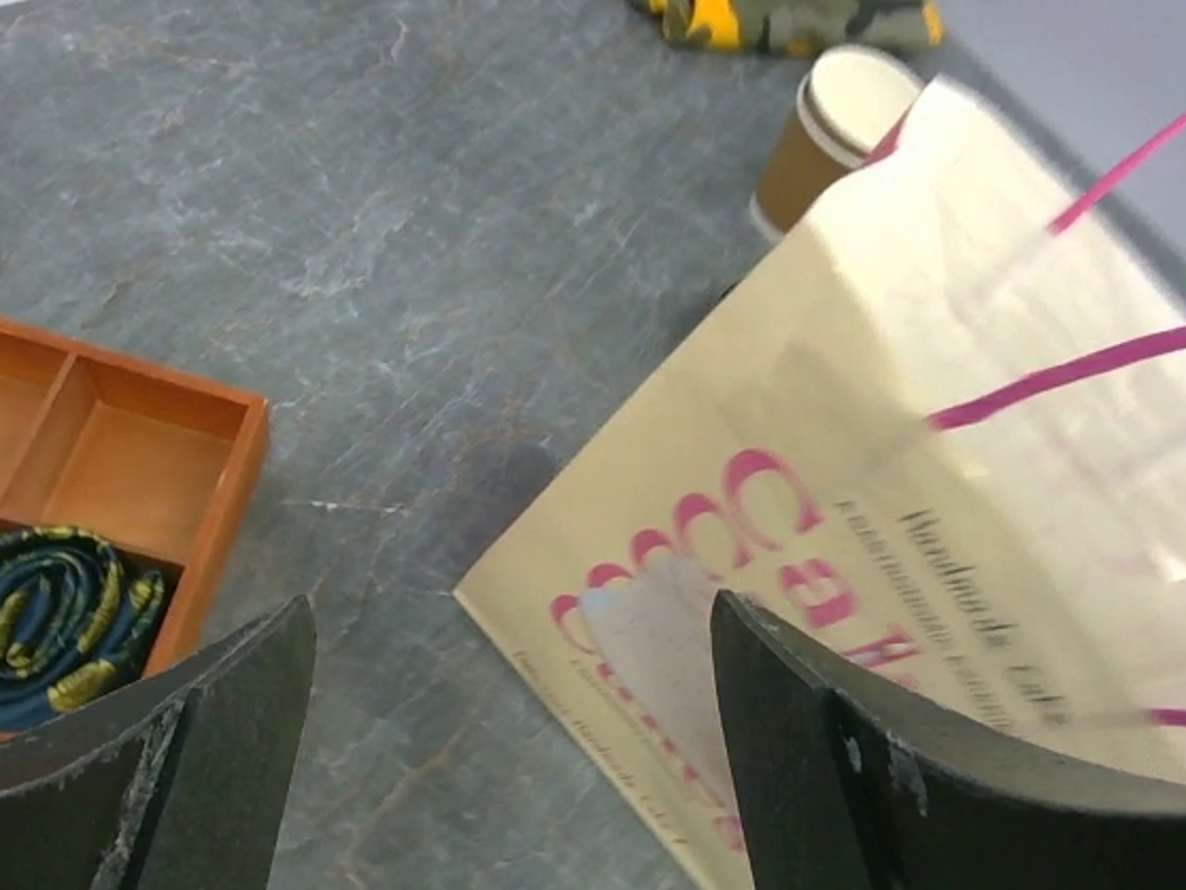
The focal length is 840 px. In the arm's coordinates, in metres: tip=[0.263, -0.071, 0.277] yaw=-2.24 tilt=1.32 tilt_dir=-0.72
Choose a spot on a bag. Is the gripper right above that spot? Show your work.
Bag: pixel (987, 551)
Where the gripper would land: (396, 789)
Gap right in the picture ≈ 0.116 m
Gap up in the picture ≈ 0.026 m
Picture right, in the arm's axes = (cos(yaw), sin(yaw)) = (cos(-2.24), sin(-2.24)) = (-0.620, -0.784)
Picture up, in the arm's axes = (-sin(yaw), cos(yaw)) = (0.784, -0.620)
Move = gap right × picture right + gap up × picture up = 0.116 × (-0.620, -0.784) + 0.026 × (0.784, -0.620) = (-0.052, -0.107) m
New position = tip + move = (0.263, -0.071) + (-0.052, -0.107) = (0.211, -0.178) m
Distance to move = √((-0.052)² + (-0.107)²) = 0.119 m
Lined up (within 0.02 m)? 0.119 ≥ 0.02, so no
